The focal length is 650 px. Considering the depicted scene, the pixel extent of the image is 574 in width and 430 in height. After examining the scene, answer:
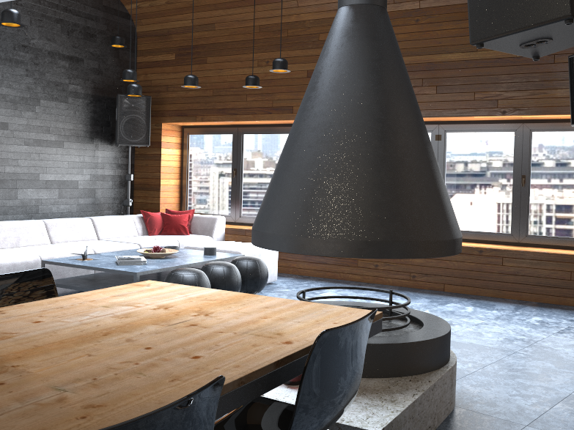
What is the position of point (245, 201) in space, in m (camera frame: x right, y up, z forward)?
(-0.58, 0.20, 9.15)

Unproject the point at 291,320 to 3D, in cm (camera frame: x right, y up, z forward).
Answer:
(2, -38, 234)

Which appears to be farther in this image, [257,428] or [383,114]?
[383,114]

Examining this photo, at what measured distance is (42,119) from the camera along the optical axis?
803cm

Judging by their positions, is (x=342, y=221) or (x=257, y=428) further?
(x=342, y=221)

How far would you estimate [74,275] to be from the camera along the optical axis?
6457 mm

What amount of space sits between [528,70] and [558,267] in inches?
81.8

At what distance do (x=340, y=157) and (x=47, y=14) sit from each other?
6100 mm

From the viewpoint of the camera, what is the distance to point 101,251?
6774mm

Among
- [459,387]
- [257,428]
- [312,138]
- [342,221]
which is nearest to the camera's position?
[257,428]

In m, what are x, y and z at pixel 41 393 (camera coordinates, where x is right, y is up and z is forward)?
(-0.57, -0.41, 1.51)

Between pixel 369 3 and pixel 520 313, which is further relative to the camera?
pixel 520 313

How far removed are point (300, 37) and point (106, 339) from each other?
6676 millimetres

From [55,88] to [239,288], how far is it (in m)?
4.15

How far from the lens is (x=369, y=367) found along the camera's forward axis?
326 cm

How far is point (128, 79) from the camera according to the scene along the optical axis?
6.90 meters

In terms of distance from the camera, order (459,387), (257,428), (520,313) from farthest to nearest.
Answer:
(520,313) > (459,387) > (257,428)

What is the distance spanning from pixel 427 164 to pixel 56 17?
250 inches

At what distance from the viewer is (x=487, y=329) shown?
554 cm

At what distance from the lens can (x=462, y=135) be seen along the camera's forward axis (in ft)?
25.1

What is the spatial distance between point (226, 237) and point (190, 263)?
2881 millimetres

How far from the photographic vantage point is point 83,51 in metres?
8.54

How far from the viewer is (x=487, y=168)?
7515 mm
